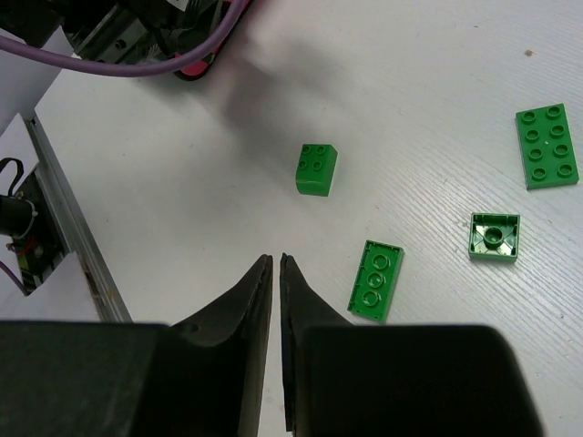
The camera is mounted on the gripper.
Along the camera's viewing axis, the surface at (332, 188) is 36 centimetres out.
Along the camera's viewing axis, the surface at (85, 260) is 51 centimetres out.
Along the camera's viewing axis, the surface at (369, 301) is 30 centimetres out.
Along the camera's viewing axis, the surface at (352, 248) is 33 centimetres out.
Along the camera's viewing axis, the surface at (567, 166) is 26 centimetres out.
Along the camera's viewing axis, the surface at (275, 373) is 5 centimetres out.
